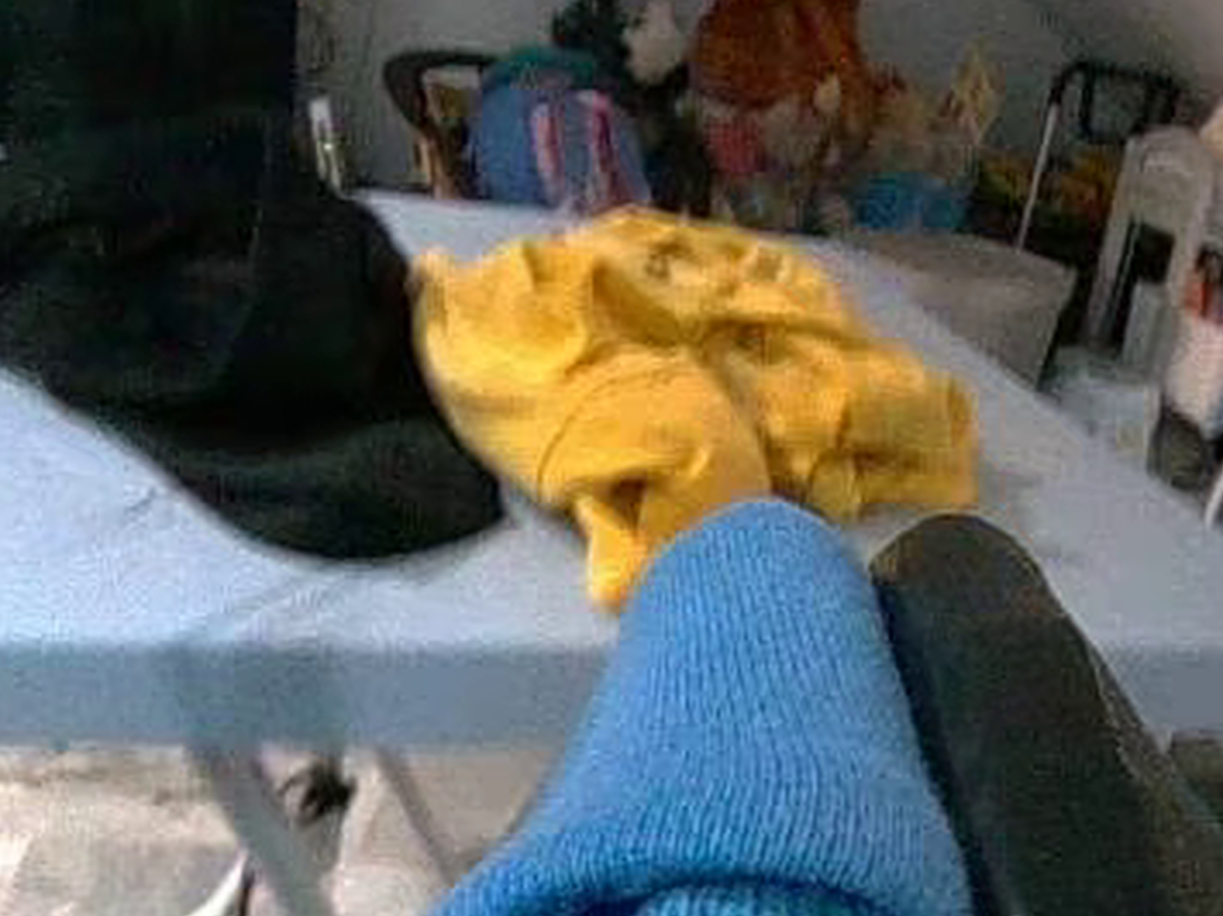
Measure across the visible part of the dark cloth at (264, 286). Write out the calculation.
True size ~ 14.4 cm
Edge pixels: (118, 433), (347, 204)
Size in pixels = sqrt((347 - 118)**2 + (433 - 204)**2) = 324 px
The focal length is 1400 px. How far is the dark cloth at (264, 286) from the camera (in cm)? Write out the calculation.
Depth = focal length * true size / size in pixels = 1400 * 14.4 / 324 = 62.2 cm
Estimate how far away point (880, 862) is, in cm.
6.2
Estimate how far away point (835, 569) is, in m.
0.086
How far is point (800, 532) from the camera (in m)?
0.091
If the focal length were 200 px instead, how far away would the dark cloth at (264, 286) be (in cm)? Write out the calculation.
Depth = focal length * true size / size in pixels = 200 * 14.4 / 324 = 8.9 cm
